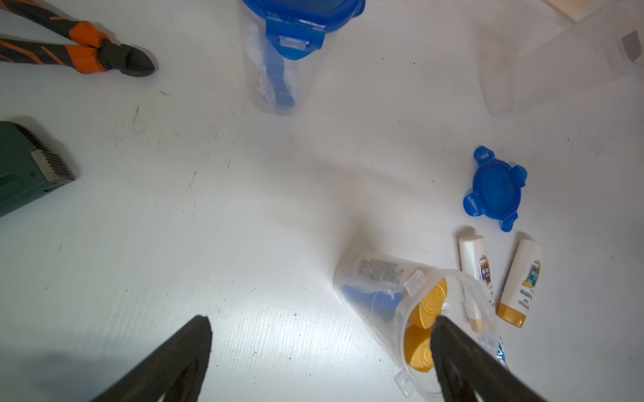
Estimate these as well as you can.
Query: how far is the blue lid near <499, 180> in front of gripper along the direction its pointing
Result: 0.254 meters
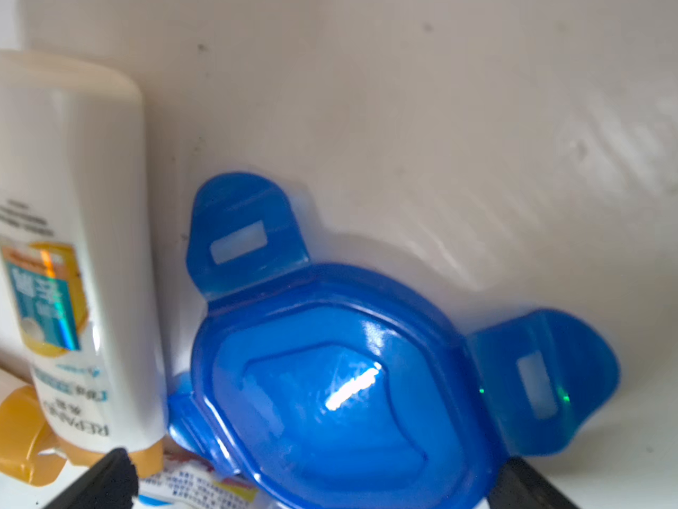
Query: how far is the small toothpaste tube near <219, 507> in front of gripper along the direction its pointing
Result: 0.016 meters
